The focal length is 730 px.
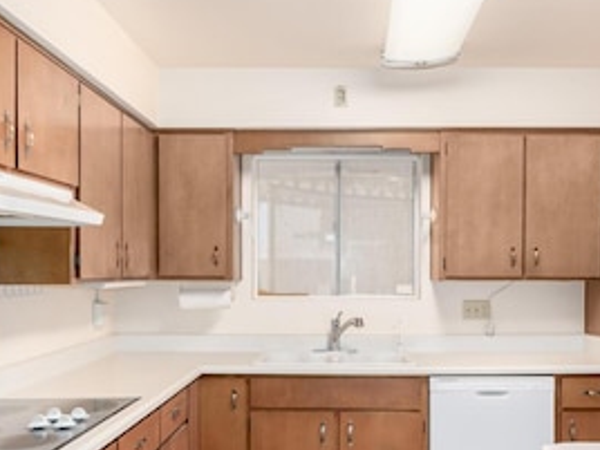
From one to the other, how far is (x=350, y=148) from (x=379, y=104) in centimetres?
29

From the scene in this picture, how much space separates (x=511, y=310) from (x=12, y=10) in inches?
118

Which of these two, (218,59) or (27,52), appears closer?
(27,52)

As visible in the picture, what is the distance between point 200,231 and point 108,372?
946 millimetres

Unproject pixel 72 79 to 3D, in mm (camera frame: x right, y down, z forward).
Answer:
(-867, -548, 2923)

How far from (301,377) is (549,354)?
1.48 metres

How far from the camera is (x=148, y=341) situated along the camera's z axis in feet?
13.9

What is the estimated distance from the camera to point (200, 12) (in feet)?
10.8

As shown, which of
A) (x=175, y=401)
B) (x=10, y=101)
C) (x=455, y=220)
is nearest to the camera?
(x=10, y=101)

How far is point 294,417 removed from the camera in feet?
11.9

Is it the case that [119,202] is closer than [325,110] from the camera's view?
Yes

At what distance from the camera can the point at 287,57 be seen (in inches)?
155

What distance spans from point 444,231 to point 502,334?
75 cm

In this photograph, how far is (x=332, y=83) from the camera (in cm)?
412

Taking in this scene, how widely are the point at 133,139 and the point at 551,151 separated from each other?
7.22 feet

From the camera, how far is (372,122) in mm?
4070

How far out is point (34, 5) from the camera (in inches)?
99.6

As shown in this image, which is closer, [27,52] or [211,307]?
[27,52]

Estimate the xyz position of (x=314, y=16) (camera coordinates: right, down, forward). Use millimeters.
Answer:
(72, -902, 3307)

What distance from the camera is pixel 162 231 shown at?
4034mm

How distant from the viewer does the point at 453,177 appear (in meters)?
3.95

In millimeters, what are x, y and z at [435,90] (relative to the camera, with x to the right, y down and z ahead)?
(757, -730, 4082)

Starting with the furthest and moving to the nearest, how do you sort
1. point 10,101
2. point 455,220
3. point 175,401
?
point 455,220 → point 175,401 → point 10,101
